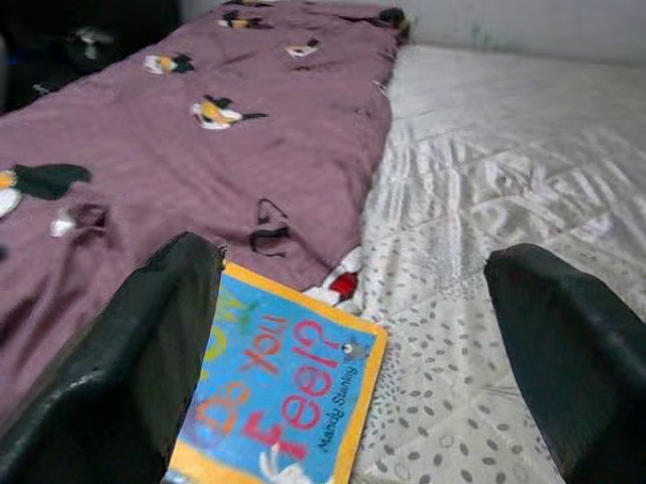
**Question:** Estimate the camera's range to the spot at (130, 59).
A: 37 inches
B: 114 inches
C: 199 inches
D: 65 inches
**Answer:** A

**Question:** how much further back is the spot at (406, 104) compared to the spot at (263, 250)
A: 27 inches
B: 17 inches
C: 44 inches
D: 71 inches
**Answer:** B

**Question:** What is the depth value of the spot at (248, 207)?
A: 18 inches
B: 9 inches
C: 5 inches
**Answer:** A

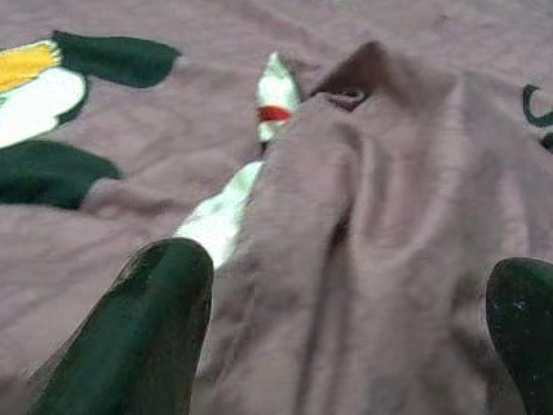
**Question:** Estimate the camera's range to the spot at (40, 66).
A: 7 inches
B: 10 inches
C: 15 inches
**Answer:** C

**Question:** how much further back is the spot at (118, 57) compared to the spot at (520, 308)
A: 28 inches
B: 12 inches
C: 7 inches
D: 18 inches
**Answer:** B

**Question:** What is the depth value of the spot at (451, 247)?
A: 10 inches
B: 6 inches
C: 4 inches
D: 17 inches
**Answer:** B

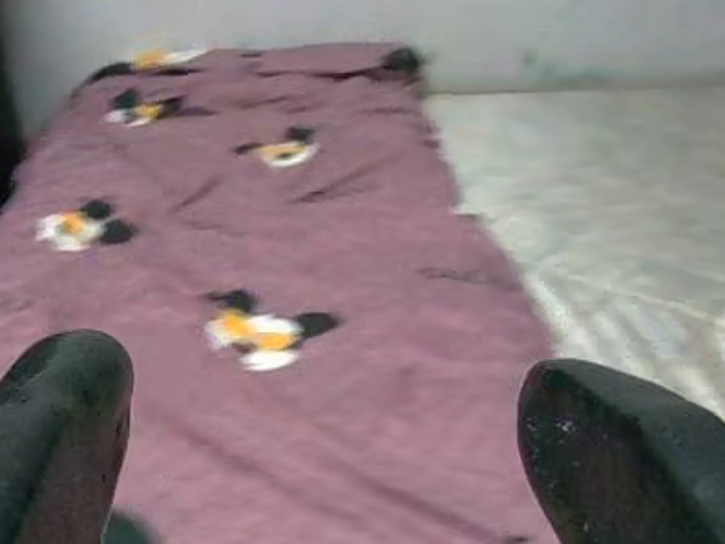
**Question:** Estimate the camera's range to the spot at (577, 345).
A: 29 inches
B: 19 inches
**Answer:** A

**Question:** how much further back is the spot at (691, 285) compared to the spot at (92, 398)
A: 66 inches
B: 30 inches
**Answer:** B

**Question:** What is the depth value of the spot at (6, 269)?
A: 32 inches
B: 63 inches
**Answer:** A

